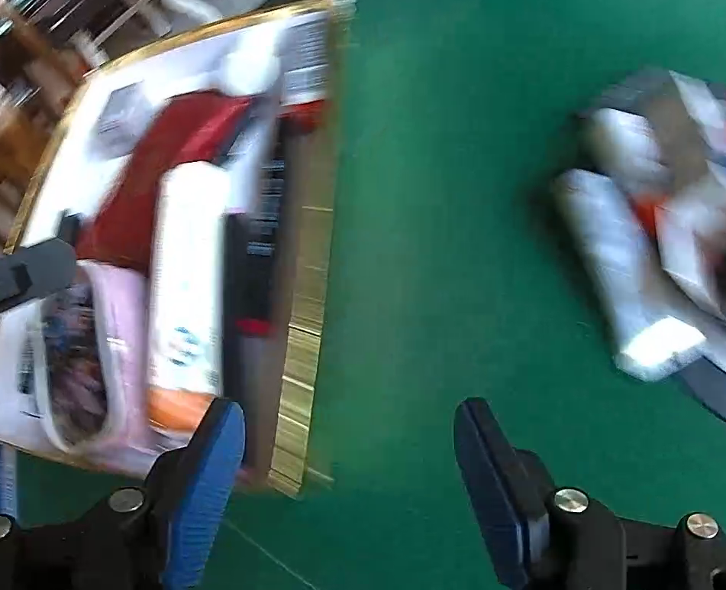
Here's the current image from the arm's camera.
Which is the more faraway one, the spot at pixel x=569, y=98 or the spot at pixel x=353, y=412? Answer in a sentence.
It's the spot at pixel x=569, y=98.
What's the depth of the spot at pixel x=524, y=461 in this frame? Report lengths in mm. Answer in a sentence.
I'd say 90 mm.
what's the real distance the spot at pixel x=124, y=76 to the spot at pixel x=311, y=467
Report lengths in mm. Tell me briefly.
~322 mm
